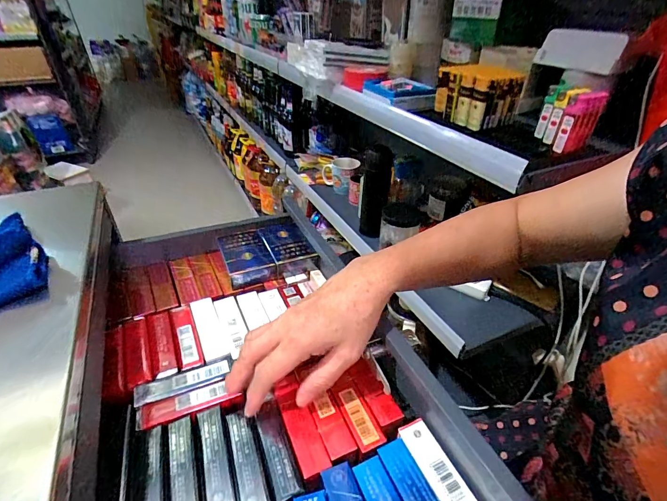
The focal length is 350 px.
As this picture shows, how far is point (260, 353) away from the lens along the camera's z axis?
276 millimetres

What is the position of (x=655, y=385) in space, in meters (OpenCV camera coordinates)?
(0.157, 0.066, 0.173)

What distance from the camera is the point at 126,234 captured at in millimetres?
2150

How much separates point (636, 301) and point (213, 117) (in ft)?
9.456

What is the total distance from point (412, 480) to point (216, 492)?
0.460ft

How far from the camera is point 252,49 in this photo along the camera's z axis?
1.326 m

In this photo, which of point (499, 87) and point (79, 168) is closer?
point (499, 87)

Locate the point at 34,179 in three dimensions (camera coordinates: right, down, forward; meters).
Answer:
(-1.462, -0.347, 1.728)

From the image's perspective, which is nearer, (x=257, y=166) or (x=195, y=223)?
(x=257, y=166)

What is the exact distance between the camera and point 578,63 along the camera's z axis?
0.568 metres

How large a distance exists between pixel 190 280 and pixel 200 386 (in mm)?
154

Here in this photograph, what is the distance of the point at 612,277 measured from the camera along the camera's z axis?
9.29 inches

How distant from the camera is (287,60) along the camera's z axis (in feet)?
3.338

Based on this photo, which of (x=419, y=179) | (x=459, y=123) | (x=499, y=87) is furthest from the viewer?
(x=419, y=179)

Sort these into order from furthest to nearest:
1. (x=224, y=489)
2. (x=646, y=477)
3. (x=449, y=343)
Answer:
1. (x=449, y=343)
2. (x=224, y=489)
3. (x=646, y=477)

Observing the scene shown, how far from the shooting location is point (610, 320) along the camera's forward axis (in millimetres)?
215

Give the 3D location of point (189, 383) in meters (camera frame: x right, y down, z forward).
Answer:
(-0.130, 0.120, 0.318)

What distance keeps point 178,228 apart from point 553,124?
2.117m

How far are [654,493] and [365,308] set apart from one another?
181mm

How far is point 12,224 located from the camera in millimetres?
316

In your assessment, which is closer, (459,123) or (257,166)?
(459,123)

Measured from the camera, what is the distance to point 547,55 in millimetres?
562

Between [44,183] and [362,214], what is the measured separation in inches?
71.16
